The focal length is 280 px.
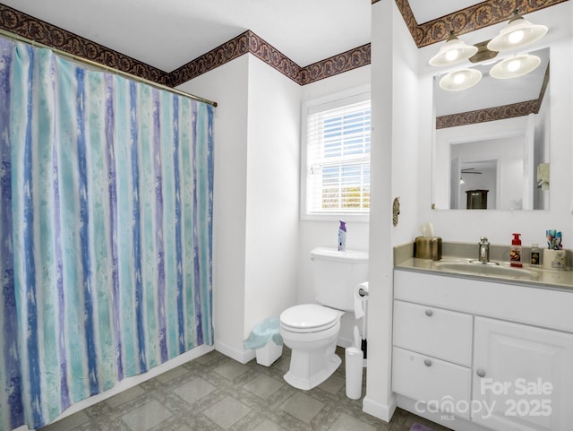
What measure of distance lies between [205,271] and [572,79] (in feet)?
8.60

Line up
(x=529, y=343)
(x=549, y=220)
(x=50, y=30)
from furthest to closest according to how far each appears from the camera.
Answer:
(x=50, y=30) > (x=549, y=220) > (x=529, y=343)

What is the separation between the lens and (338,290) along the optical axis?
211cm

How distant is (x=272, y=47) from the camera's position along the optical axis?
2279 mm

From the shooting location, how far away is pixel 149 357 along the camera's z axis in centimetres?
196

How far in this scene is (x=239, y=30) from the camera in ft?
6.85

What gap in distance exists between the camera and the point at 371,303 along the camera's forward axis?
1616 millimetres

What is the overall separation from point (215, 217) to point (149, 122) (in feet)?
2.80

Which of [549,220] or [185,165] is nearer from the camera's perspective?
[549,220]

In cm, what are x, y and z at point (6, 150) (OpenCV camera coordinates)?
(-141, -33, 141)

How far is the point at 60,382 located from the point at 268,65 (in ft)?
8.16

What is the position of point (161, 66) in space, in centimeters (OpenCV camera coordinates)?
(-118, -140, 264)

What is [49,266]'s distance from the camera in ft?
4.83

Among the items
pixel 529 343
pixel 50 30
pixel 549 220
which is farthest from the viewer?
pixel 50 30

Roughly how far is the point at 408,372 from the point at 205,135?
2.14 meters

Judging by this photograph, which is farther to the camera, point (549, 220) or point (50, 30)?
point (50, 30)

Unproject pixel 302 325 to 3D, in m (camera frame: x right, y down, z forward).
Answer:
(0.10, 0.71, 1.80)

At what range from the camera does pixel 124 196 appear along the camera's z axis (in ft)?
6.02

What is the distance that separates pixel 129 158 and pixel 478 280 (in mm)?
2144

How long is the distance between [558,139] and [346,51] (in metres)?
1.59

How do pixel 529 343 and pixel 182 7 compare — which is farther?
pixel 182 7

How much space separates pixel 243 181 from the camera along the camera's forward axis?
2127 mm

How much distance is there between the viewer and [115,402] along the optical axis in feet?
5.61
